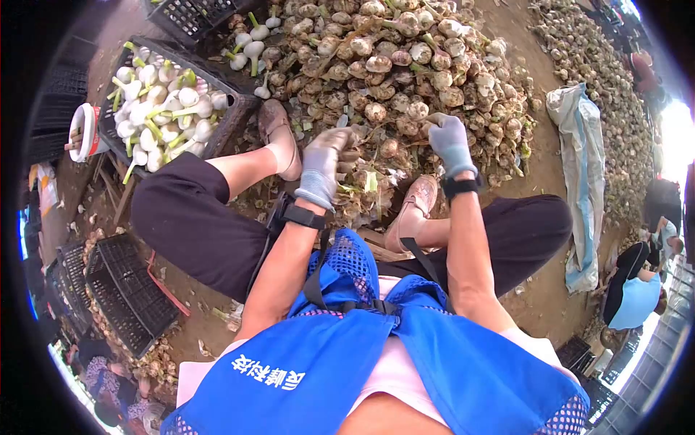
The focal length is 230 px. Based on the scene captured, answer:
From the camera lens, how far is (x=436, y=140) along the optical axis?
34.3 cm

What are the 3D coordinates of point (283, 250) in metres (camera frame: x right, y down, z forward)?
(-0.112, 0.051, 0.300)

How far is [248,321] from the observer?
0.850 feet

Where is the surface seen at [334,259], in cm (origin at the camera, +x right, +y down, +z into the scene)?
(-3.8, 6.0, 29.5)

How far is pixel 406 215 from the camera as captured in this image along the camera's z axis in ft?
1.799

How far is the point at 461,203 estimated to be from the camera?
32.8cm

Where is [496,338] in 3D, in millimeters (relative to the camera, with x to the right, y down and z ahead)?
(136, 126, 173)

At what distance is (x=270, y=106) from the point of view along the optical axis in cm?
52.3

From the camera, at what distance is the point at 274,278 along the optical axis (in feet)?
0.945

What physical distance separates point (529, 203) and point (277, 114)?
2.003ft

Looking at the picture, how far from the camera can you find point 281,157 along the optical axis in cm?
50.4

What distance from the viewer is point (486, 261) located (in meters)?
0.302

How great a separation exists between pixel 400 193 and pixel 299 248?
389 millimetres

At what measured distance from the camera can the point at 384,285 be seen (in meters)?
0.312

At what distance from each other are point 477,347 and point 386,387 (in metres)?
0.099
